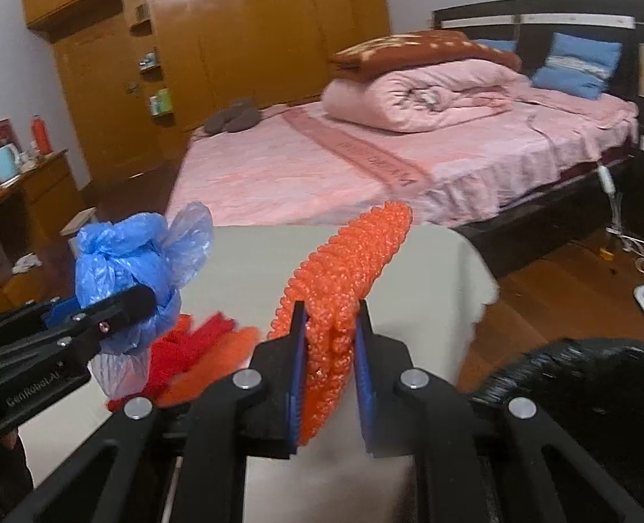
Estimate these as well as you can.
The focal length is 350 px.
Input: What depth would a depth sensor at the camera report for point (585,431) (m)? Reply in plain English.
Output: Close to 0.26 m.
Input: Find the distance between point (585,431) and point (190,387). Use m. Reply in plain English.
Output: That's roughly 0.40 m.
Input: Need the closer of point (505,88) and point (273,68) to the camera. Reply in plain English.
Output: Point (505,88), I think.
Input: please estimate depth for point (118,179)
Use m. Reply in plain English.
Output: Close to 3.44 m.
